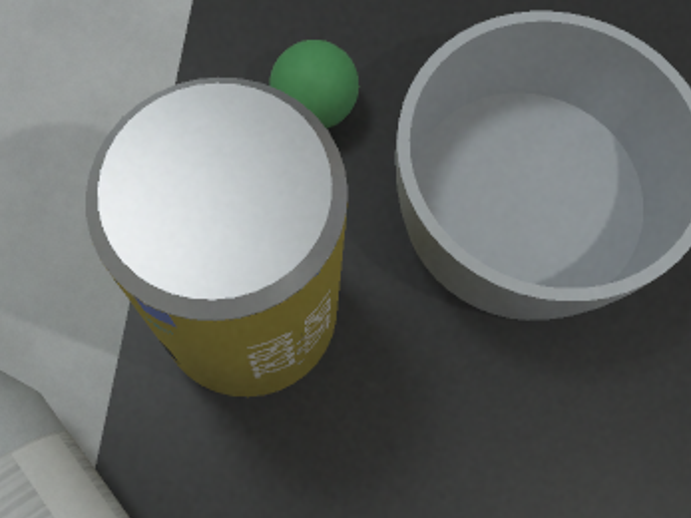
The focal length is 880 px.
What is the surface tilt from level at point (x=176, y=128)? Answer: 0 deg.
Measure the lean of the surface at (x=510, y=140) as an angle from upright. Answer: 90 deg.
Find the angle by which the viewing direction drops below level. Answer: 72 deg.
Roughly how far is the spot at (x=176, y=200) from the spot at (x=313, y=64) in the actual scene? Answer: 5.1 inches.
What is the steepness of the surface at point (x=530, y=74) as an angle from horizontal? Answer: 81 deg.
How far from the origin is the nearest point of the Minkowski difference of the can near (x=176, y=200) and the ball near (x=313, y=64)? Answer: 1.6 inches.
